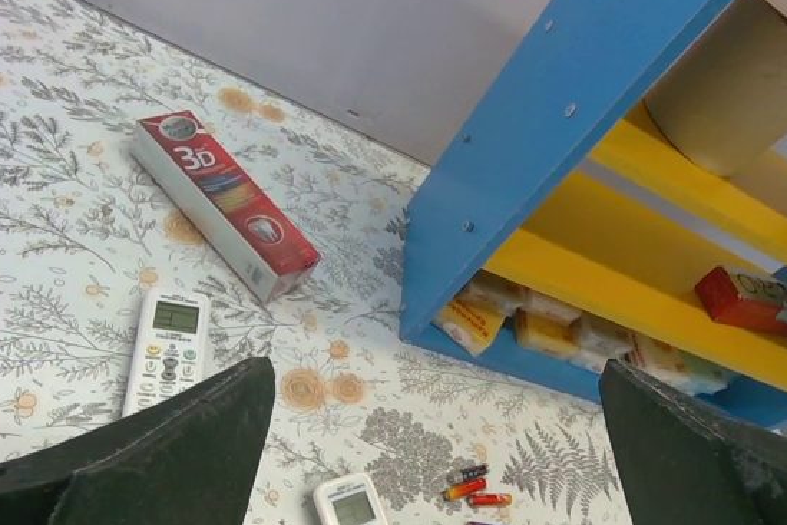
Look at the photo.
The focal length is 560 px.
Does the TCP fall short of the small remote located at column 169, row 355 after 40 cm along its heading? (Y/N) N
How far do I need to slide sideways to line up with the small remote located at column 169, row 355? left 0.201 m
